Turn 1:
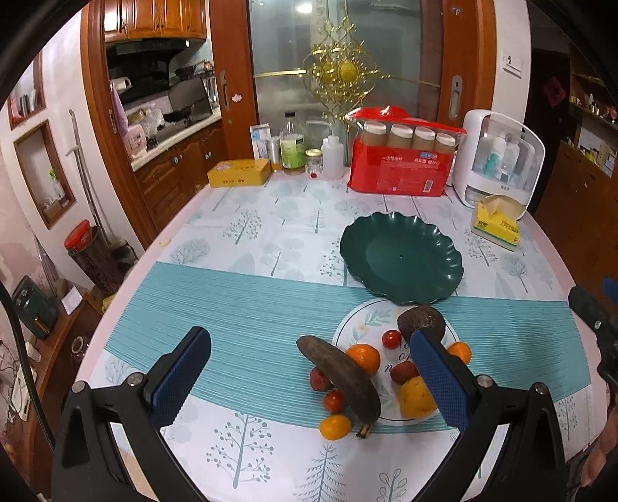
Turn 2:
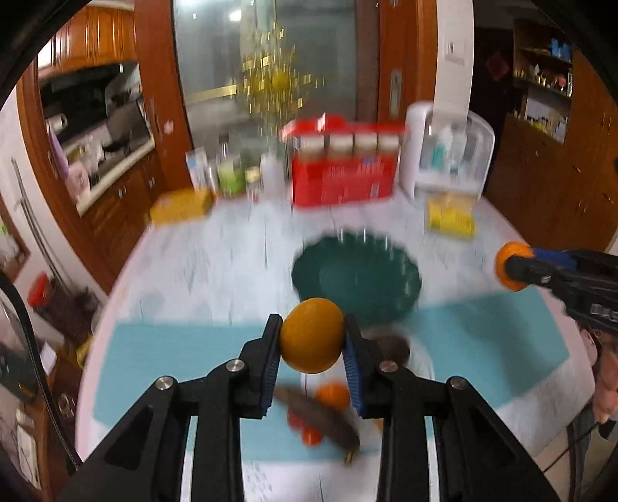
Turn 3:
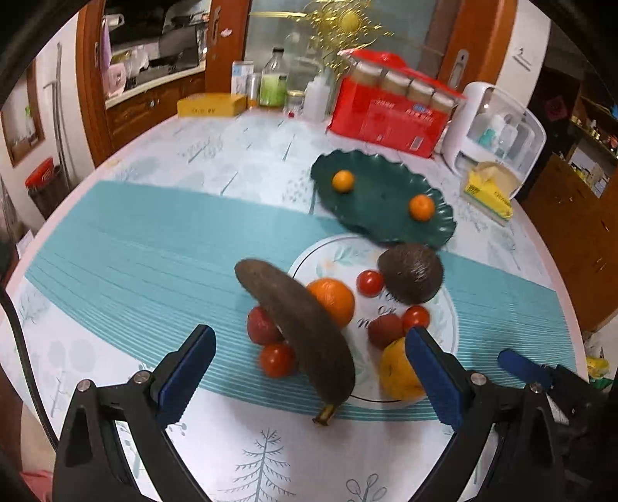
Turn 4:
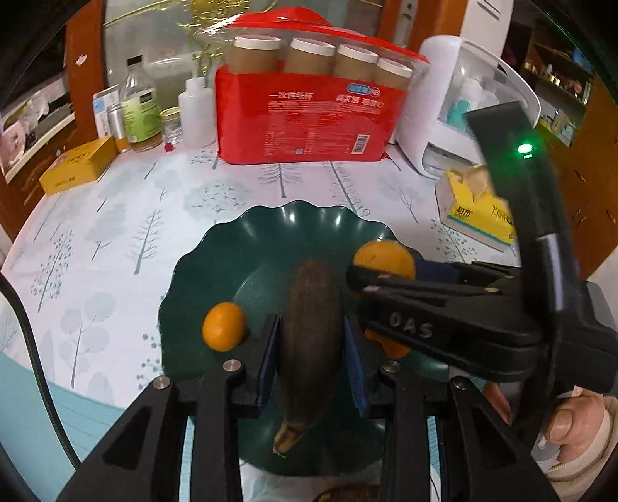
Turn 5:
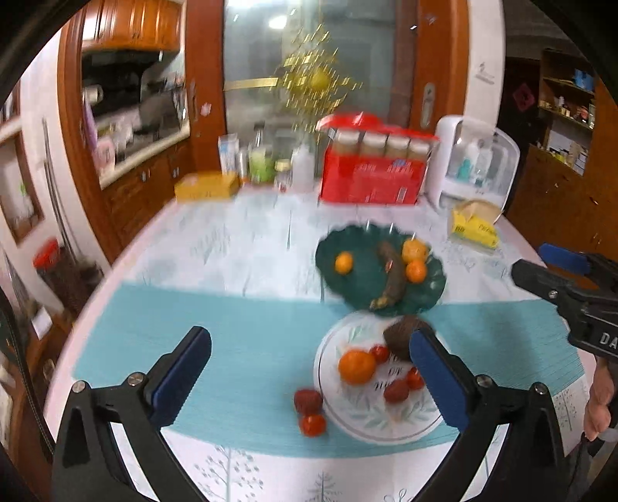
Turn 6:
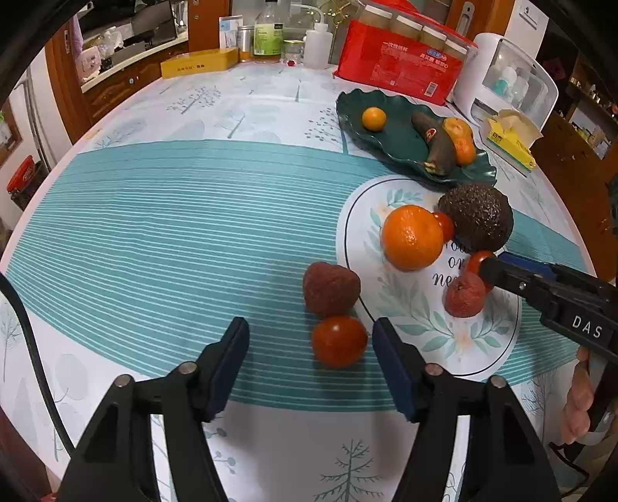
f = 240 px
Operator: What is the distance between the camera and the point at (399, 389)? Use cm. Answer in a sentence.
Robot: It's 7.5 cm away.
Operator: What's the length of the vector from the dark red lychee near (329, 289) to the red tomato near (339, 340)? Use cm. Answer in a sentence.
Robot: I'd say 2.7 cm.
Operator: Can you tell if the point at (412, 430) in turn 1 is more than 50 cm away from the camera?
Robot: No.
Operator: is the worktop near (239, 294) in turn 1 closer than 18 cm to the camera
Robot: No.
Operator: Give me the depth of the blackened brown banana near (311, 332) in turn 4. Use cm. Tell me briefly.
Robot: Roughly 10.6 cm.
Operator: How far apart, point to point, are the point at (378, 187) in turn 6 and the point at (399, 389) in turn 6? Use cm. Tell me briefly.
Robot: Close to 17.6 cm.
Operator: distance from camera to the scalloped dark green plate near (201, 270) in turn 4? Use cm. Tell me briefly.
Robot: Close to 18.5 cm.
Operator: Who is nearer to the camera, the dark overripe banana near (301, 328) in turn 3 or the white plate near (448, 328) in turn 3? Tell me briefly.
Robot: Going with the dark overripe banana.
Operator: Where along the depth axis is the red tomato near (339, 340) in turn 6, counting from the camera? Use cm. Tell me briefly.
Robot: Approximately 11.1 cm.
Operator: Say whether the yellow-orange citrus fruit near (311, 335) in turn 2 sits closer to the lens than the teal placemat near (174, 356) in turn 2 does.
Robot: Yes.
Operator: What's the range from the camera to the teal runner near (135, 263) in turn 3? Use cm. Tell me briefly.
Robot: 21.1 cm or so.
